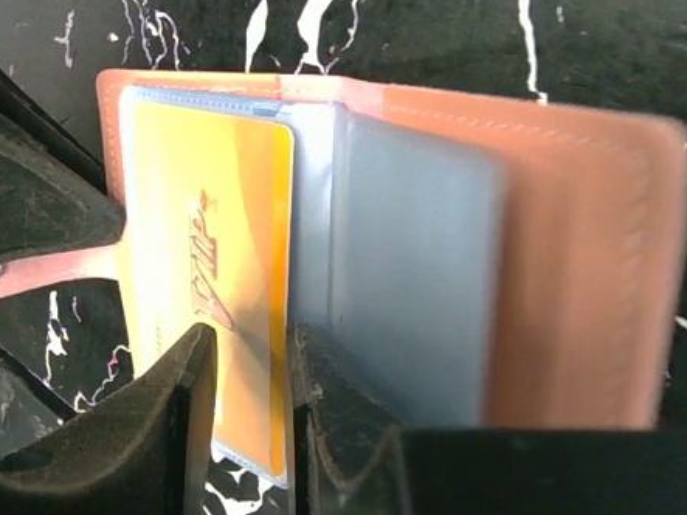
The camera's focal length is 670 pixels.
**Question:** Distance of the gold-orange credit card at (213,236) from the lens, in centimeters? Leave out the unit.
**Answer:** 15.8

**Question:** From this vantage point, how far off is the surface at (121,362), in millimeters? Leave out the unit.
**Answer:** 217

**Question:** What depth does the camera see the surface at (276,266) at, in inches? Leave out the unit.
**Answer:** 5.9

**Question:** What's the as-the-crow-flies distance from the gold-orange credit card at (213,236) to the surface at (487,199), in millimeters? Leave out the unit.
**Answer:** 66

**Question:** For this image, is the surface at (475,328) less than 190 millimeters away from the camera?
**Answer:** yes

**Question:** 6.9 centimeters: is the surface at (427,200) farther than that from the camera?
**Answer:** yes

